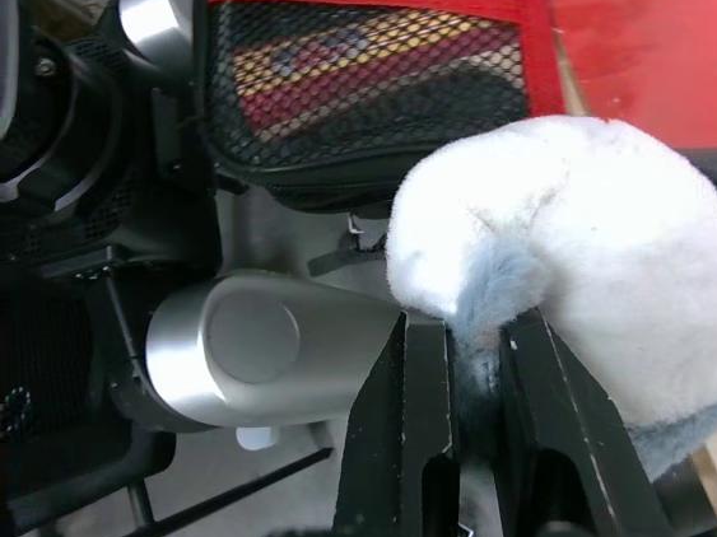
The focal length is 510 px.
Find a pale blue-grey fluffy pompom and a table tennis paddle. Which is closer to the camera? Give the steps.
Pale blue-grey fluffy pompom: pixel (587, 272), depth: about 9.1 cm
Table tennis paddle: pixel (363, 61), depth: about 18.2 cm
Depths: 9.1 < 18.2
Answer: pale blue-grey fluffy pompom
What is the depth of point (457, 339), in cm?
8.2
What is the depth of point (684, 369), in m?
0.094
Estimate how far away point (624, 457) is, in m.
0.062
